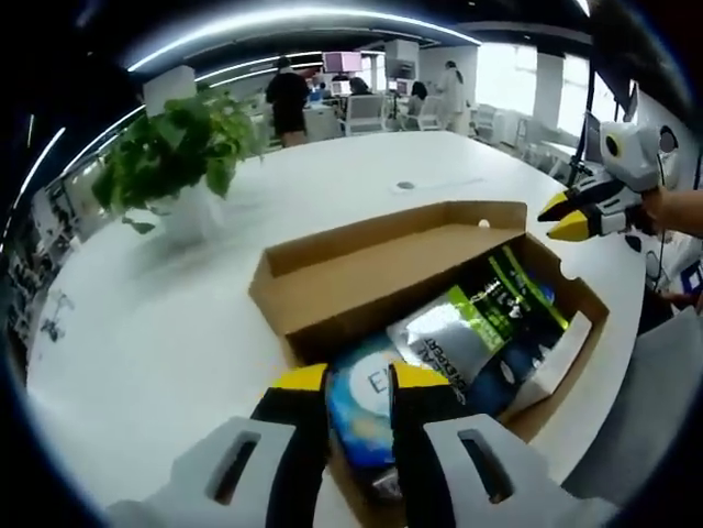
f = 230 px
Q1. How far back from the lens is the green-and-silver foil pouch at x=467, y=330?
A1. Maybe 18.0 cm.

Q2. Tell me how far into the scene the potted plant at x=181, y=154 sits, measured from the camera.
A2. Around 25.6 cm.

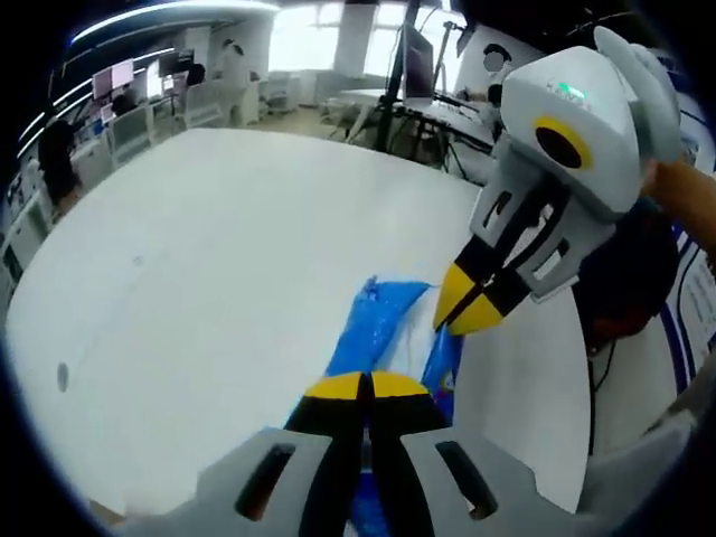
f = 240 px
Q3. How far back from the lens is the crinkly blue plastic soft pack at x=375, y=319?
A3. Maybe 15.7 cm.

Q4. Tell me how far into the scene the spot at x=225, y=301 sits, measured from the camera.
A4. Around 19.3 cm.

